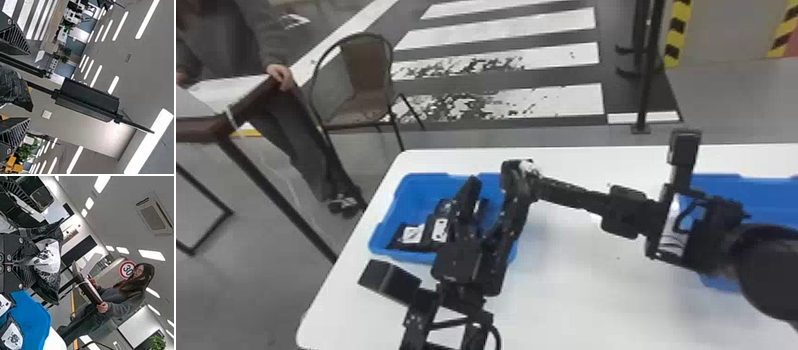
Q1. Distance of pixel (151,120) from the lens?
A1. around 8.1 feet

Q2. Can you tell me which is farther away, pixel (102,65) or pixel (143,58)?
A2. pixel (102,65)

Q3. Which has the larger distance to the camera, pixel (85,164) or pixel (162,30)?
A3. pixel (85,164)

Q4. I'm wondering how far pixel (162,30) is from pixel (120,56).
A4. around 5.6 feet

Q5. I need to know: is pixel (120,56) nearer the camera than pixel (170,19) is? (Y/N)
A5. N

Q6. How far are pixel (102,65) and pixel (85,164) from each other?
A6. around 12.0 feet

